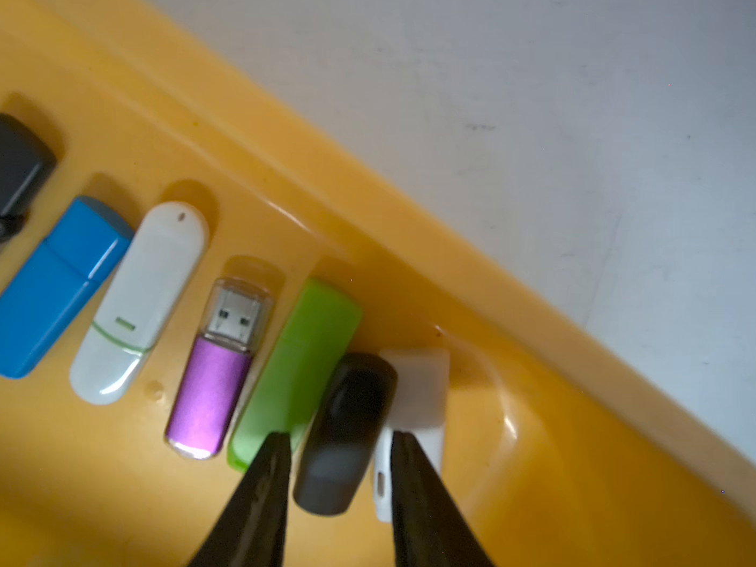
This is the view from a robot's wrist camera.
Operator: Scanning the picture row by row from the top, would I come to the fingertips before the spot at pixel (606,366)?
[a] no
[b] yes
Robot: a
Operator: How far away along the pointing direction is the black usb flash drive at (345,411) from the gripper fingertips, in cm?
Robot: 0.8 cm
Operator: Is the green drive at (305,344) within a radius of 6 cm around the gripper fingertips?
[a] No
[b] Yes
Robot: b
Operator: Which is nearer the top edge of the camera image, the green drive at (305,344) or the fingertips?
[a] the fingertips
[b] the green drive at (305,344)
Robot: b
